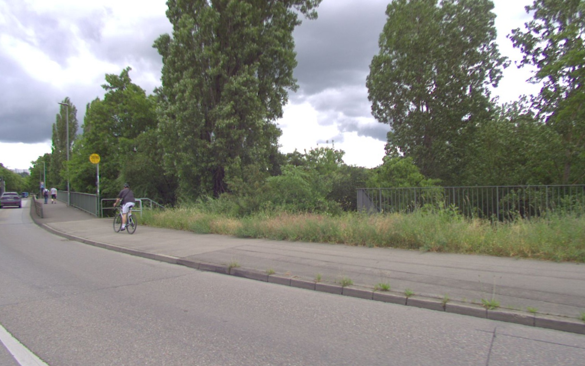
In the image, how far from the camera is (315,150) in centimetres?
3977

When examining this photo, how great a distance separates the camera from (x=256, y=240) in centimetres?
1087

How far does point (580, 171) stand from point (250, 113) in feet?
81.0

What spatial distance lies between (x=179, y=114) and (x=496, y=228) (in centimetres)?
1332

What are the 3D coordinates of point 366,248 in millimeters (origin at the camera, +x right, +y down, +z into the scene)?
(1727, 1494, 9225)

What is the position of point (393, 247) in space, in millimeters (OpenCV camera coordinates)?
(2367, 1467, 9285)

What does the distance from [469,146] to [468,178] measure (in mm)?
2810

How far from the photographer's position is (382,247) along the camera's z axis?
30.4 ft

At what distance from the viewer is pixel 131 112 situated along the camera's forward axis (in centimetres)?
2903

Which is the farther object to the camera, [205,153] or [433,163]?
[433,163]

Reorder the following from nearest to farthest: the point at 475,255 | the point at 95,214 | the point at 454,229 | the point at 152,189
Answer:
the point at 475,255 → the point at 454,229 → the point at 95,214 → the point at 152,189

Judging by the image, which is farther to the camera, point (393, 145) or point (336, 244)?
point (393, 145)

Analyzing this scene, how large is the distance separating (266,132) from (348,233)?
31.4 feet

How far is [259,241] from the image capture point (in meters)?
10.6

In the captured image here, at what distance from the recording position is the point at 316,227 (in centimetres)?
1086

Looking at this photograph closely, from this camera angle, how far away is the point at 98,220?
60.8ft

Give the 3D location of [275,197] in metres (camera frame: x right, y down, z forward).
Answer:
(-0.63, 0.53, 14.32)

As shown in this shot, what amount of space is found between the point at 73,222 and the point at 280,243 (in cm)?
1270

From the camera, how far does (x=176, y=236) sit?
12323 mm

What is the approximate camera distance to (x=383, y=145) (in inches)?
1522

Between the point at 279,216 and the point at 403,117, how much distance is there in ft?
76.3

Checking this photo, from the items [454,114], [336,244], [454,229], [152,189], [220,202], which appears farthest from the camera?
[454,114]

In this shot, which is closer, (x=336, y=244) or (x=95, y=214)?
(x=336, y=244)
